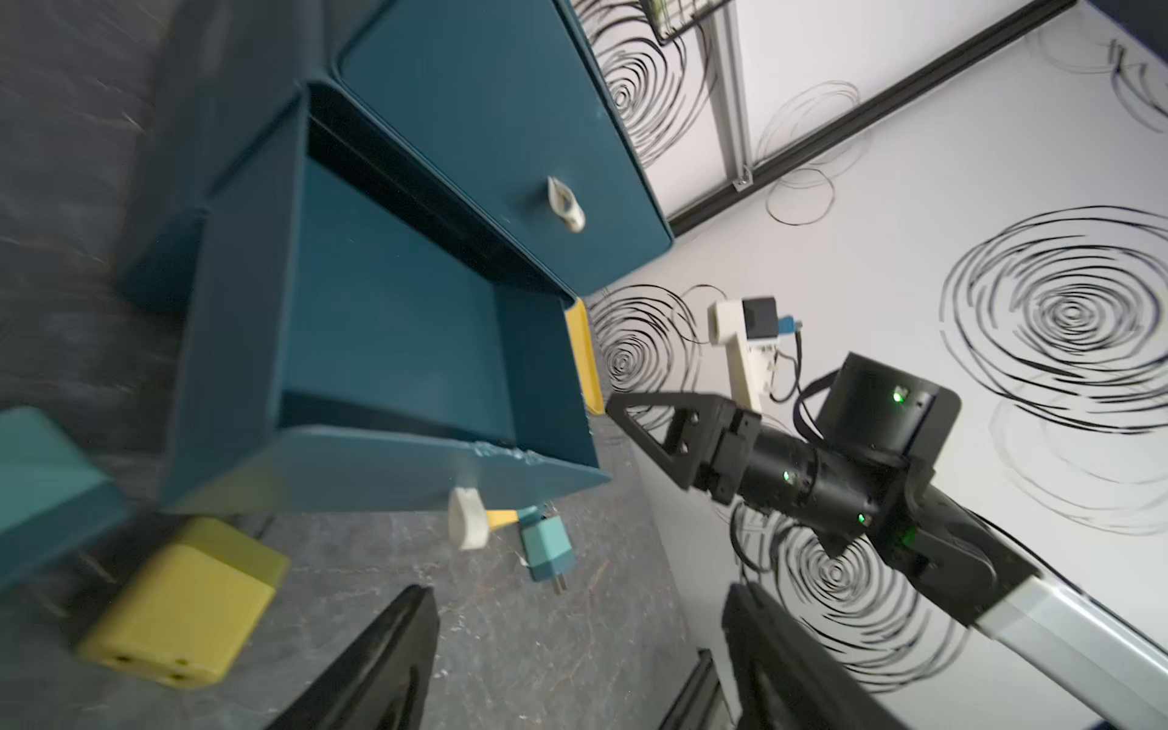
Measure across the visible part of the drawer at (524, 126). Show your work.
Real size ≈ 7.5 cm
Edge pixels: (464, 193), (589, 56)
Size in the image = √((589 − 464)² + (193 − 56)²) = 185 px
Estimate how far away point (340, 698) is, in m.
0.063
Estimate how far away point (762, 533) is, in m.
0.697
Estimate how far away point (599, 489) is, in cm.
56.4
